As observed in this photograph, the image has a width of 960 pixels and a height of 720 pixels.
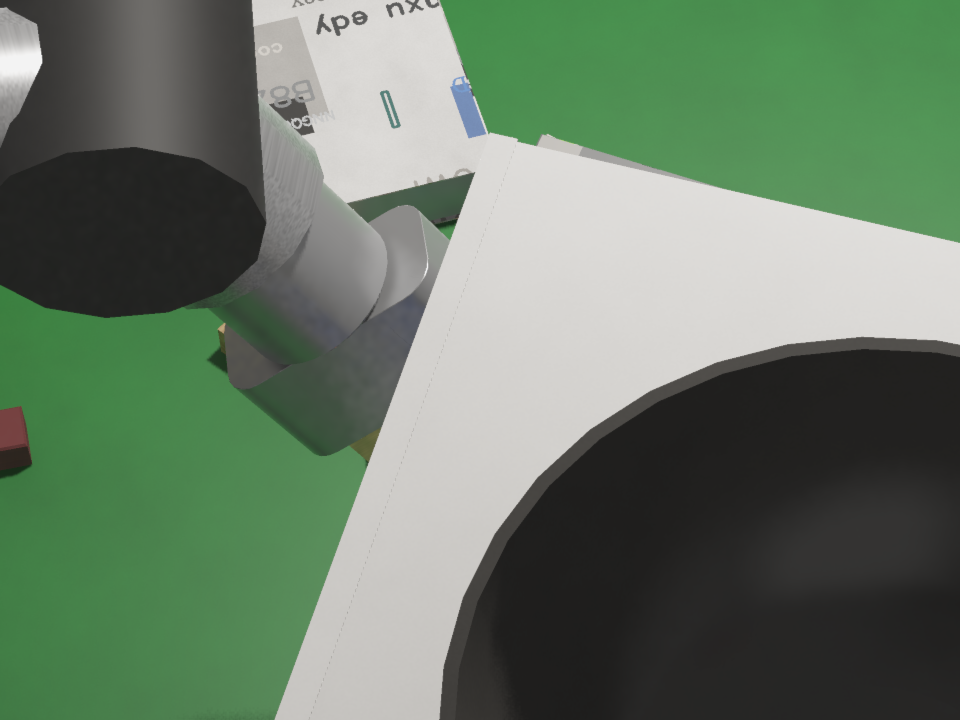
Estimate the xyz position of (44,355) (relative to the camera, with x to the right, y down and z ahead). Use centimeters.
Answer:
(-20.2, -0.2, 136.9)

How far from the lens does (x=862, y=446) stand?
613mm

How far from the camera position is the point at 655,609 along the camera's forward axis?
2.005 feet

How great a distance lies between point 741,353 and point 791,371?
68 millimetres

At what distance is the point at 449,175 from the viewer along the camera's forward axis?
1.380 metres

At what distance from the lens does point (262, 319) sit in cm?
106.3

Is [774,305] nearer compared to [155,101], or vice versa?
[774,305]

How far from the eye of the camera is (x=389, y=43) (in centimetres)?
142.3

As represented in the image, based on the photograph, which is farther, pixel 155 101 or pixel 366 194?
pixel 366 194

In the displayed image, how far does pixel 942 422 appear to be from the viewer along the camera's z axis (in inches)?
23.95

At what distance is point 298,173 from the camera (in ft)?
3.415

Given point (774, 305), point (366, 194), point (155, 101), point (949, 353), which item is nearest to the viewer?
point (949, 353)

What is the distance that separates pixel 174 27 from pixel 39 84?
1.97 inches

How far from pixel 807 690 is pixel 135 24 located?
1.465 ft

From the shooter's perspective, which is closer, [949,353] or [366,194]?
[949,353]

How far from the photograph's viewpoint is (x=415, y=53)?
1.420 metres

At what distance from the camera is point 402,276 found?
3.548 ft

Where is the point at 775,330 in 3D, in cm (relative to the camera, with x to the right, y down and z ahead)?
(6.7, -0.7, 67.2)

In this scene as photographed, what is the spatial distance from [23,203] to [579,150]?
0.308 m

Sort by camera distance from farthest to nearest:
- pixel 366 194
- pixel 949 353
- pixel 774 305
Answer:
pixel 366 194 → pixel 774 305 → pixel 949 353

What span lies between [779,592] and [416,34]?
0.837 m

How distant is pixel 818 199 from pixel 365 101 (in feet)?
0.727

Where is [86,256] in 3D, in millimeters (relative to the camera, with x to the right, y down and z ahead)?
(-134, -35, 1003)
